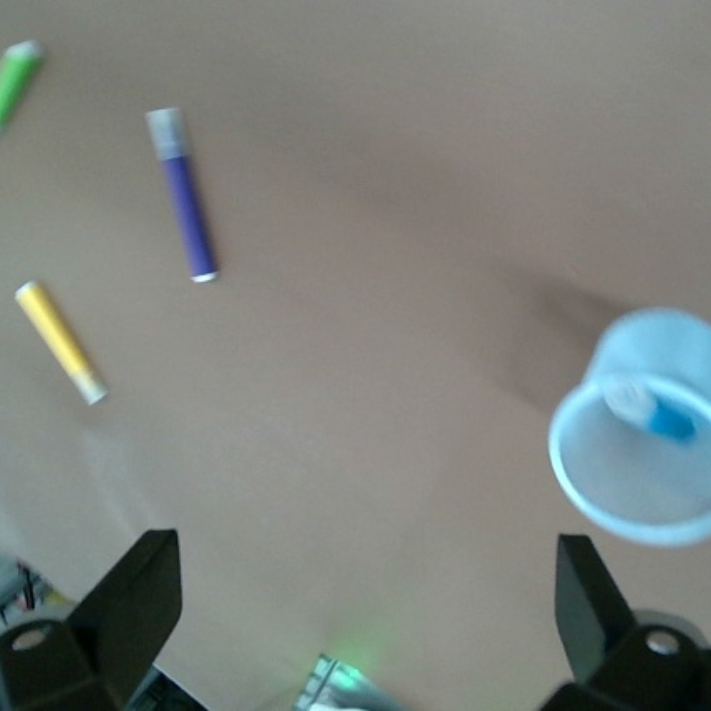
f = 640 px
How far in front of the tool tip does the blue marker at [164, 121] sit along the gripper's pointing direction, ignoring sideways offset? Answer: 32.5 cm.
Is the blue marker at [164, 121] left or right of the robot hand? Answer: Left.
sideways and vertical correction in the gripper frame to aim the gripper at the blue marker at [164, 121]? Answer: Left by 17.0 cm, up by 16.5 cm.
